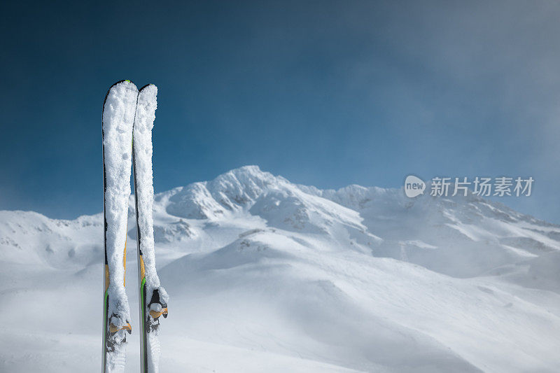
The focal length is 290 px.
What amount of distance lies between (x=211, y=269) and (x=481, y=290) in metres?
30.2

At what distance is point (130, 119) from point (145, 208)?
1603 mm

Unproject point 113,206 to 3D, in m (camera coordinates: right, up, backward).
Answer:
(-2.69, -0.33, -4.71)

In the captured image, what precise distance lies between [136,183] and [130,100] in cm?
148

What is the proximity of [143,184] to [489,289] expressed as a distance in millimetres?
38815

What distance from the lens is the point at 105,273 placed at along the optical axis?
15.1 feet

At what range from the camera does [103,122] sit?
4.91 metres

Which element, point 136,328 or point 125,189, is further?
point 136,328

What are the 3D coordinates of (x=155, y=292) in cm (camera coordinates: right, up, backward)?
(-190, -162, -445)

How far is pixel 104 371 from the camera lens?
4.41 meters

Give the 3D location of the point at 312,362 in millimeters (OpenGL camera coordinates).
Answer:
(1187, -6405, -10664)

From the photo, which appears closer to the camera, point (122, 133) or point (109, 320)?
point (109, 320)

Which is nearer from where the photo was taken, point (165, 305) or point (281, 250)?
point (165, 305)

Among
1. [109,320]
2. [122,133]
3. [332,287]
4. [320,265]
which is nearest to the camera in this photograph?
[109,320]

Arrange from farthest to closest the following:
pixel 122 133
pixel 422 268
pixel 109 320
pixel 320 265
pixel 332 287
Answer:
pixel 422 268 > pixel 320 265 > pixel 332 287 > pixel 122 133 > pixel 109 320

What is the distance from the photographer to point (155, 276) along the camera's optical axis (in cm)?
486

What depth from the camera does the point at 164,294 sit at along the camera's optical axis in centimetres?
439

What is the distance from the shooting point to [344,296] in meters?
22.3

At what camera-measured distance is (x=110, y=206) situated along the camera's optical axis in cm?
470

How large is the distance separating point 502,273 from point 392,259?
25827 mm

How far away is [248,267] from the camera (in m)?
31.8

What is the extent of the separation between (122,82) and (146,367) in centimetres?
477

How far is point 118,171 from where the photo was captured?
192 inches
